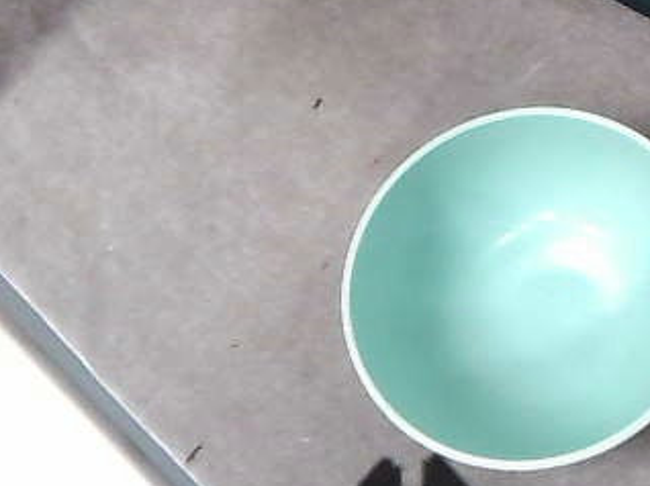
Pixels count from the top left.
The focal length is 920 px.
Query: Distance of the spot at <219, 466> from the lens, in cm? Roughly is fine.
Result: 37 cm
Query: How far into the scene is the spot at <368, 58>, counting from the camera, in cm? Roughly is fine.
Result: 40 cm
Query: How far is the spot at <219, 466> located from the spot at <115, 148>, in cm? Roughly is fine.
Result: 16 cm
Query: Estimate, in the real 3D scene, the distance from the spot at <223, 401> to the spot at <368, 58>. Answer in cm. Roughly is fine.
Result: 16 cm
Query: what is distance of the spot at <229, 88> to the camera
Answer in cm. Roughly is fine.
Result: 43 cm
